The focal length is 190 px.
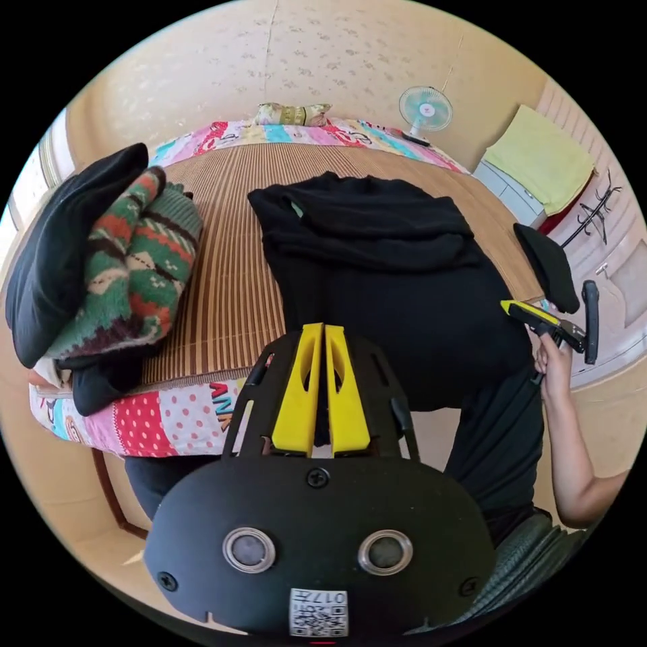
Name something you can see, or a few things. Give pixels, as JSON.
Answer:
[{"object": "fan", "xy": [424, 108]}, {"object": "small pillow", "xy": [294, 114]}, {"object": "patterned bedsheet", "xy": [162, 418]}, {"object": "black garment", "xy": [61, 249]}, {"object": "bamboo mat", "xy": [222, 269]}, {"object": "black long sleeve", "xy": [390, 282]}]

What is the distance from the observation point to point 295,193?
780 mm

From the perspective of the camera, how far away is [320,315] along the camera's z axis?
60.9 centimetres

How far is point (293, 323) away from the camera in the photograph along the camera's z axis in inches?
23.19

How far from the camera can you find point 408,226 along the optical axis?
2.444 feet

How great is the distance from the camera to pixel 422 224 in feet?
2.530
